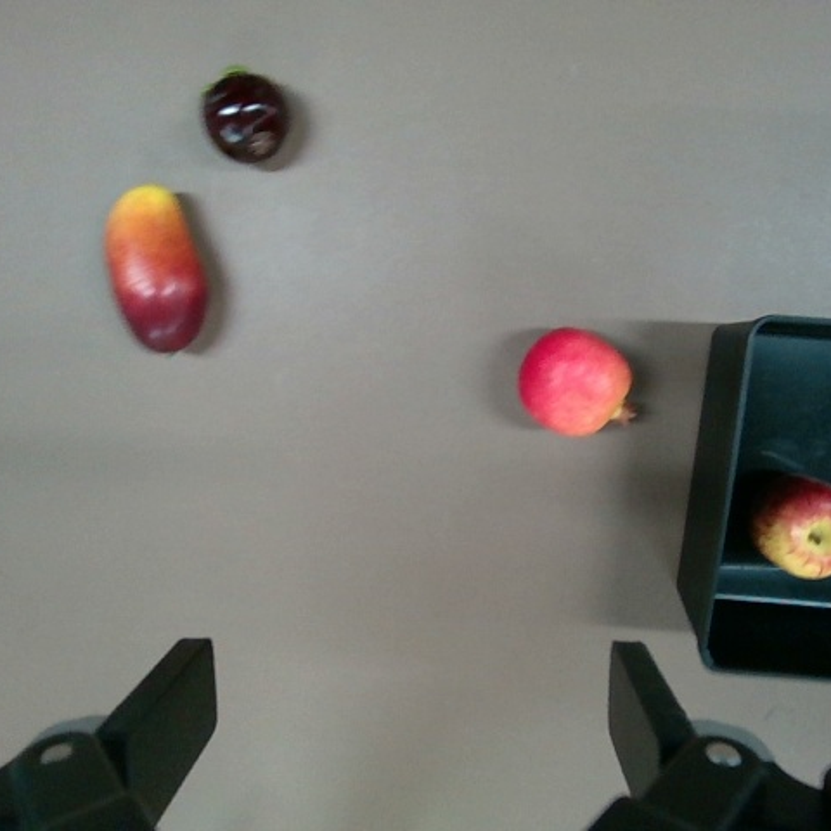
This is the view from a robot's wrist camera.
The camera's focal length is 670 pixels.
From fingertips to the pinkish fruit at (x=573, y=376), what's the distance?
(1) 69 cm
(2) 32 cm
2
What direction, left or right, puts the gripper in line with the apple at (x=807, y=523)?
(1) right
(2) left
1
Given the gripper's current pointing direction, how far ahead of the fingertips is the apple at (x=807, y=523)?
(1) 15 cm
(2) 30 cm
(3) 21 cm
(4) 10 cm
2
